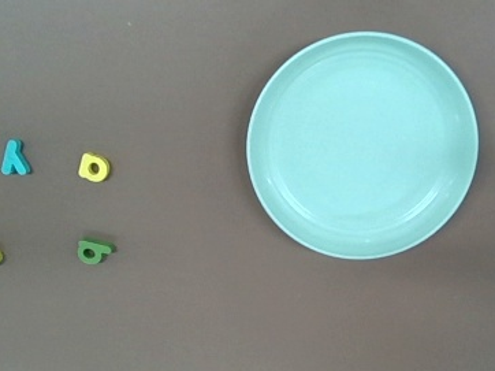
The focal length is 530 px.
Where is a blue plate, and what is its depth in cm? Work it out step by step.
Location: (364, 130)
Opposite edges: (248, 145), (477, 145)
Size in the image = 477 - 248 = 229 px
Physical size: about 19.8 cm
Distance = focal length * physical size / size in the image = 530 * 19.8 / 229 = 45.8 cm
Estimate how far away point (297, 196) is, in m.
0.49
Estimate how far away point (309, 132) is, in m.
0.47
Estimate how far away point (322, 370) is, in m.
0.56
